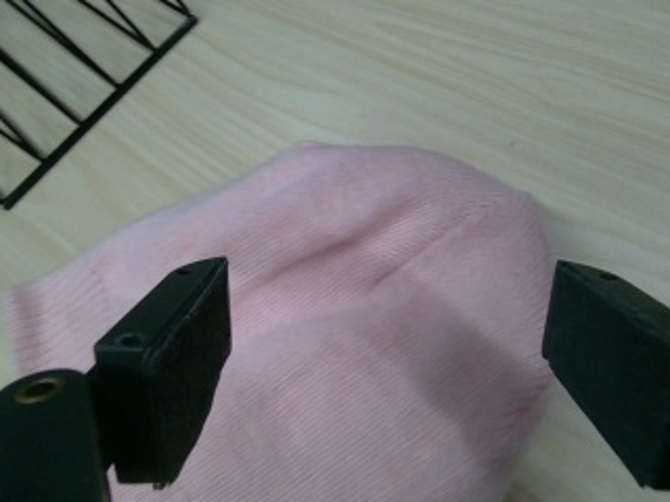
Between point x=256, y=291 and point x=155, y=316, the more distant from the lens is point x=256, y=291.
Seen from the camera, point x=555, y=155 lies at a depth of 7.7 inches.
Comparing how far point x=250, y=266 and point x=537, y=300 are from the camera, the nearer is point x=537, y=300.
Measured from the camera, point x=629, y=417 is 2.8 inches away.
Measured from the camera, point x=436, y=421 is 5.8 inches away.
